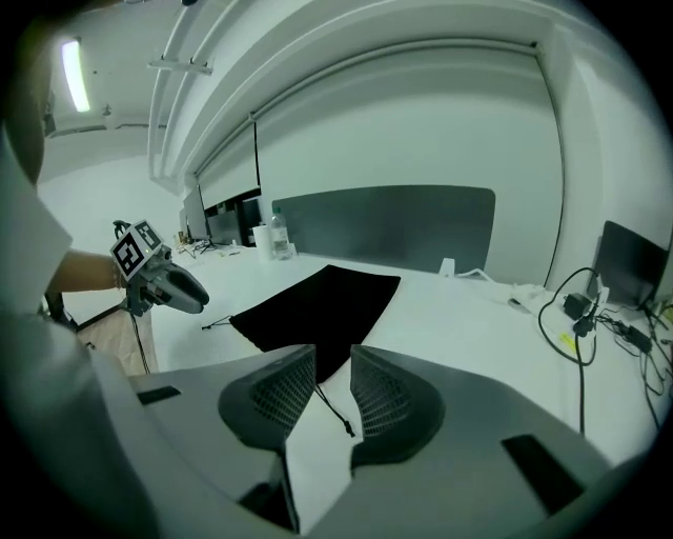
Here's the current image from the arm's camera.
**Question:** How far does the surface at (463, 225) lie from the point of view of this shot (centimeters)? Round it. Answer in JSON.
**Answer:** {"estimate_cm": 34}

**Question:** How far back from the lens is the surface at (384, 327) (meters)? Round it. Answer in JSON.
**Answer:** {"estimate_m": 0.26}

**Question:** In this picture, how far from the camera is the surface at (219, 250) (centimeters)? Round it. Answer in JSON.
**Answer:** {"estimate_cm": 104}

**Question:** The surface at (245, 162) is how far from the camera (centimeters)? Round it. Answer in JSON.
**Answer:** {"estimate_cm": 111}

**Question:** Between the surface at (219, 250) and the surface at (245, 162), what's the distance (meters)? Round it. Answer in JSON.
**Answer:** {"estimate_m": 0.78}

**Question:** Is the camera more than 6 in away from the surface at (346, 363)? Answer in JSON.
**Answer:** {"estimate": true}

